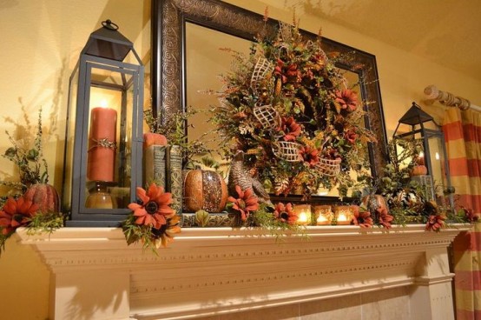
- depth of the decorative gourd at (204, 191) (m): 1.5
- 3D distance between the mirror glass at (211, 83) and the decorative gourd at (204, 191) (m): 0.6
- greater camera distance (the black metal lantern at (104, 131), the mirror glass at (211, 83)): mirror glass
- the spot at (78, 260) depth (from camera) (m): 1.4
- the orange pillar candle at (102, 144) depth estimate (m): 1.4
- camera depth of the spot at (182, 75) (m): 1.9
